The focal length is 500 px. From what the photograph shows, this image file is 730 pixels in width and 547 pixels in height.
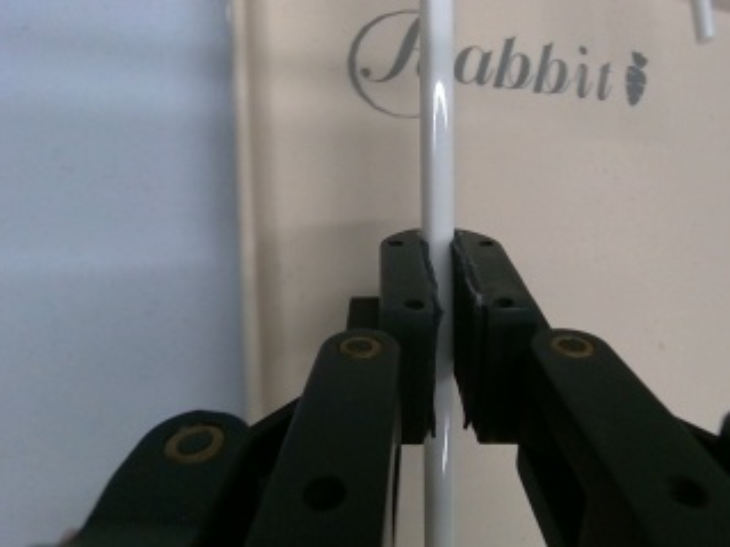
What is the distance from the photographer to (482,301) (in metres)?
0.078

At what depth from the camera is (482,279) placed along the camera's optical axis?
84 millimetres

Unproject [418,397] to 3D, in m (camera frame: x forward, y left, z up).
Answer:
(0.079, -0.009, -0.020)

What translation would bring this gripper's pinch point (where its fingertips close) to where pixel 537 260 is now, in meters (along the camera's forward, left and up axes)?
(0.018, -0.028, 0.011)

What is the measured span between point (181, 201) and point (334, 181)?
0.111ft

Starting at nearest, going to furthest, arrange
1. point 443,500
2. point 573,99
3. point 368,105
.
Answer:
point 443,500, point 368,105, point 573,99

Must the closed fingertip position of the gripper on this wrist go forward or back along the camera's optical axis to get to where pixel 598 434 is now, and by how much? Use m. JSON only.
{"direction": "back", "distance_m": 0.058}

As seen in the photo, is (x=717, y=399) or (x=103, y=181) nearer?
(x=103, y=181)

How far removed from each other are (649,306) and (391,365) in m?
0.108

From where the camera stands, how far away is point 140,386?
10.3 cm

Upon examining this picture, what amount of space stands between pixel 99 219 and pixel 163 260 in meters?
0.015

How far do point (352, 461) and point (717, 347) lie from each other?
5.77 inches

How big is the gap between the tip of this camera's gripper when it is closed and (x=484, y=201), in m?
0.034

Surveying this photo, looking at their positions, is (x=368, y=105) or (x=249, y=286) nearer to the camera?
(x=249, y=286)

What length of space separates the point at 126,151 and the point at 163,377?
0.159ft

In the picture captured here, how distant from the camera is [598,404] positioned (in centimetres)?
5.9

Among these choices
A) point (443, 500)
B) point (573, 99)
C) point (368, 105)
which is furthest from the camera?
point (573, 99)

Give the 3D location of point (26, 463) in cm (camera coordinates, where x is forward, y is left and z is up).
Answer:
(9.5, 6.2, -3.5)

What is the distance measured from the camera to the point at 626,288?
139 mm

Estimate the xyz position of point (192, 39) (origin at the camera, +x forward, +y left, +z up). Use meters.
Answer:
(0.117, 0.039, 0.054)

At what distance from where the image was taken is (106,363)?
4.02 inches

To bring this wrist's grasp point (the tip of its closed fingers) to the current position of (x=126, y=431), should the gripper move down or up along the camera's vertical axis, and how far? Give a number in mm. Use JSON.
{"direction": "down", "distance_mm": 24}

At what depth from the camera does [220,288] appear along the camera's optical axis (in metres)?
0.111

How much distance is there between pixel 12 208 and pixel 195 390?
0.050m

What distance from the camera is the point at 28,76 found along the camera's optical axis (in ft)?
0.347

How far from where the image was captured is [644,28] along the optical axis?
0.155 m

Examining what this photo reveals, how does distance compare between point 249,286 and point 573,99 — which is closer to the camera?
point 249,286
